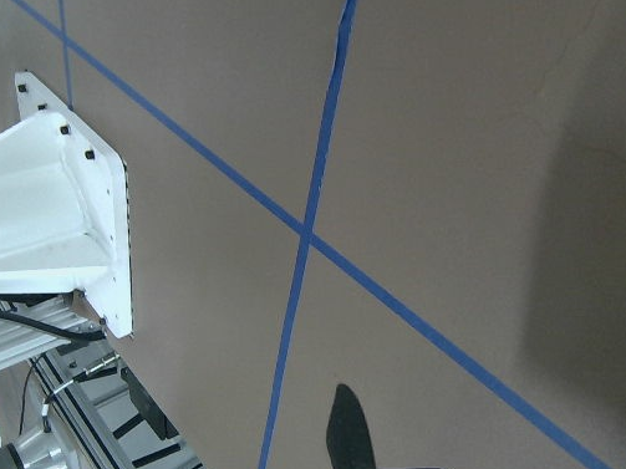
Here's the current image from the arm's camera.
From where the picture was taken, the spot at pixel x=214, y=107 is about 17.5 inches away.
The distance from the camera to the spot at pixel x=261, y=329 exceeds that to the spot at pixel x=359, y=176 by 5.6 inches.
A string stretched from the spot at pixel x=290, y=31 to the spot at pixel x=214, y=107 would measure 4.4 inches.
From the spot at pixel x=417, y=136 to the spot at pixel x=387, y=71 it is 1.5 inches.
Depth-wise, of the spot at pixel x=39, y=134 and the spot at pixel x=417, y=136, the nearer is the spot at pixel x=417, y=136.
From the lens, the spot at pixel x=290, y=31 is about 14.0 inches away.
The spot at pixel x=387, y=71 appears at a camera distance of 12.2 inches.
